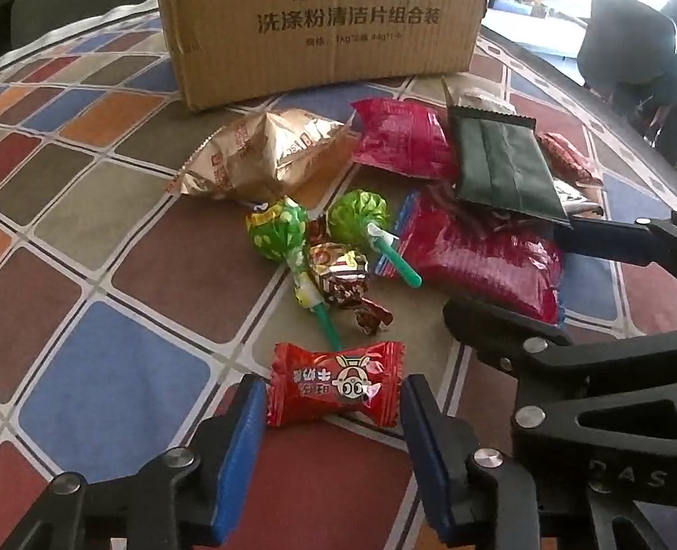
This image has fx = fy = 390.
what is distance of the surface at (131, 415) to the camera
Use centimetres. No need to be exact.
12
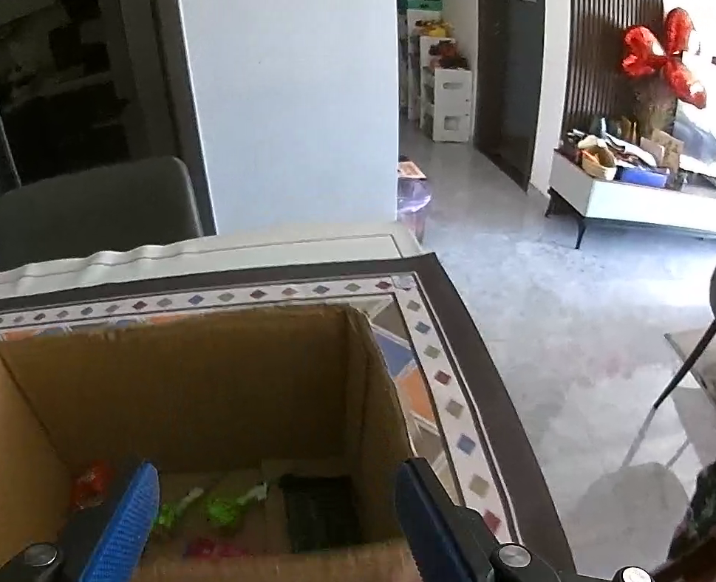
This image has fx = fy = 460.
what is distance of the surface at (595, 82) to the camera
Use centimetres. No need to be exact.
203
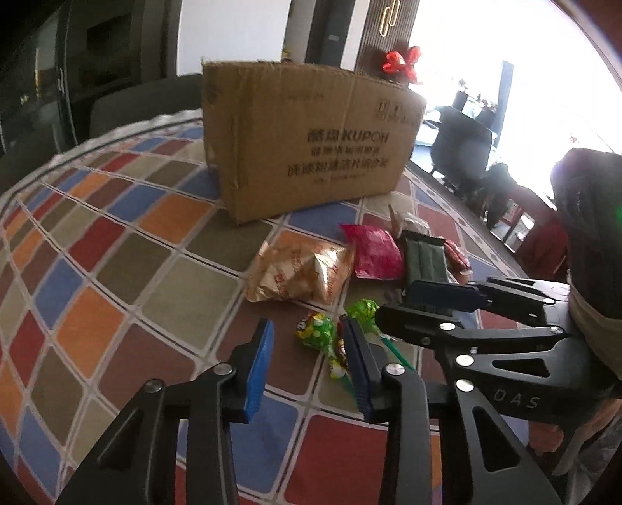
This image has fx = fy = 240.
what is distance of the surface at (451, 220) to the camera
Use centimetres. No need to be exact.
31
